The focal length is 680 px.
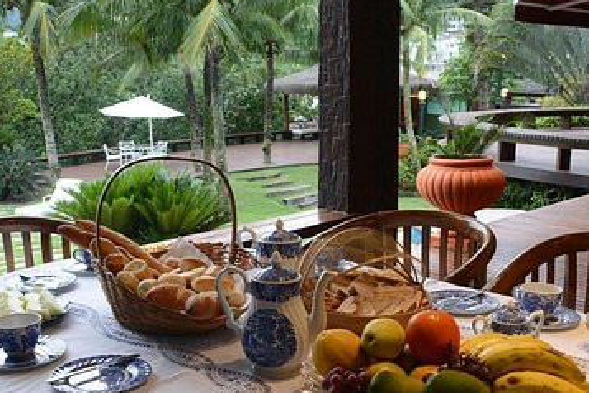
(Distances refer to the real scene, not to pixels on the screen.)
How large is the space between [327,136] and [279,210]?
44.8 ft

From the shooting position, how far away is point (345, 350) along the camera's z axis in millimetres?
1153

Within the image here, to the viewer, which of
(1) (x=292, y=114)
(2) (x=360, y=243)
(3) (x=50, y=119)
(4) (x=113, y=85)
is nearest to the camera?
(2) (x=360, y=243)

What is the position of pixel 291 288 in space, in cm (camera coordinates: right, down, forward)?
(-1, 17, 122)

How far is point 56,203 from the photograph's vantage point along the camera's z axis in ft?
17.0

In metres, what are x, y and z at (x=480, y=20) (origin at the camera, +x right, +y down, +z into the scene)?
(5.72, -5.31, 21.46)

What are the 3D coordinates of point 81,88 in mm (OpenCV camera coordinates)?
(-6580, -3277, 21711)

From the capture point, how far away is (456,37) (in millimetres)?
27384

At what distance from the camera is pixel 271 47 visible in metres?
19.1

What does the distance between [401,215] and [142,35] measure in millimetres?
14592

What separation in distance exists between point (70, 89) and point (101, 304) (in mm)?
21030

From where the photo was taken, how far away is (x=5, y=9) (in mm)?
16310

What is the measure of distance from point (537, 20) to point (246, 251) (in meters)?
6.22

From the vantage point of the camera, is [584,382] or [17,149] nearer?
[584,382]

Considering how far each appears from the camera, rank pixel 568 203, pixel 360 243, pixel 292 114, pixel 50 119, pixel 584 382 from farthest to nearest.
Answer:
1. pixel 292 114
2. pixel 50 119
3. pixel 568 203
4. pixel 360 243
5. pixel 584 382

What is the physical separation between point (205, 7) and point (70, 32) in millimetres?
3070

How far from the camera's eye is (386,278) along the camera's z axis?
4.76 feet

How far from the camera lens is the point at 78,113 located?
21.8 metres

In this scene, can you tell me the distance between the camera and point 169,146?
20.9 meters

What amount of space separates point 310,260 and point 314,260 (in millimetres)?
16

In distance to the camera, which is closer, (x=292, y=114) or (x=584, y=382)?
(x=584, y=382)

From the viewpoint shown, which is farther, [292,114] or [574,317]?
[292,114]

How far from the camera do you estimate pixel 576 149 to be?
29.9ft
